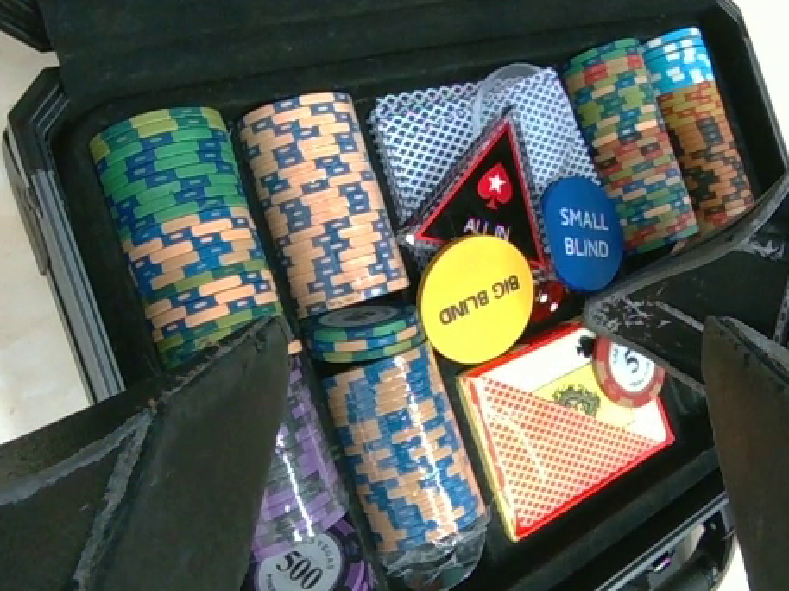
[request] Range to the blue button at pixel (580, 218)? Give it in cm. Number only.
[reply] 31.2
[request] Measure the sideways offset of the blue button at pixel (580, 218) from the jaws. Give it in cm.
[reply] right: 3.6
[request] What's the distance from the claw tips to the yellow button at pixel (479, 275)? Give it in cm. Number only.
[reply] 12.4
